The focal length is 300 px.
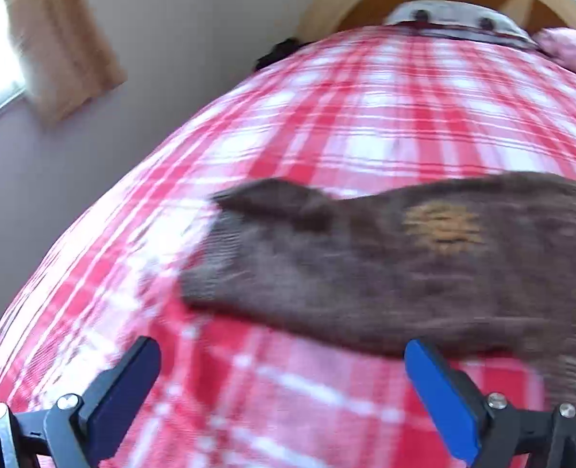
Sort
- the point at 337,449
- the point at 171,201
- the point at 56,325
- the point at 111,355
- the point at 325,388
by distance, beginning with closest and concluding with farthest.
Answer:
the point at 337,449 → the point at 325,388 → the point at 111,355 → the point at 56,325 → the point at 171,201

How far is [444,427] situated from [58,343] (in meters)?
0.264

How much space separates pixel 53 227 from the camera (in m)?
0.837

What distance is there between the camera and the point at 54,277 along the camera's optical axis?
0.248m

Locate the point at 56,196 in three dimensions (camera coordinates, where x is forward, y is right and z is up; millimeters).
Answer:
(834, -855, 155)

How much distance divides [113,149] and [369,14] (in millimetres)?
1373

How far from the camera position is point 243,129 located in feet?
1.264

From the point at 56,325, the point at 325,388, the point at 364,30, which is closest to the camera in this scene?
the point at 325,388

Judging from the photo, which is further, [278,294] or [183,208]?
[183,208]

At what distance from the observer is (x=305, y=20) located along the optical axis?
1305 mm

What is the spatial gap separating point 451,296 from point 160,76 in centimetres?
147.8

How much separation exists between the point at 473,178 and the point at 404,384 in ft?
0.578

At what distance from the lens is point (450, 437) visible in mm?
60

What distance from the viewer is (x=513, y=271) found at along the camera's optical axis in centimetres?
14.6

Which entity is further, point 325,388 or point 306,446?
point 325,388

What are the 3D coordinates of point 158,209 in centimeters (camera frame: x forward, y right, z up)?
(28.3, -13.3, 2.7)

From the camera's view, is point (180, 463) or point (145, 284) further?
point (145, 284)

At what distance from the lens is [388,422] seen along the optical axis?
0.110 meters

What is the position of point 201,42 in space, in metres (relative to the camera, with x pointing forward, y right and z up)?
(1.364, -0.477, 1.099)

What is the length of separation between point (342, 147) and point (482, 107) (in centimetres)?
23.4

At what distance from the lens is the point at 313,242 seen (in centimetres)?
19.4

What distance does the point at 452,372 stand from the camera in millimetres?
75

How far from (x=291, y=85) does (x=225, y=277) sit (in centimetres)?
46.9
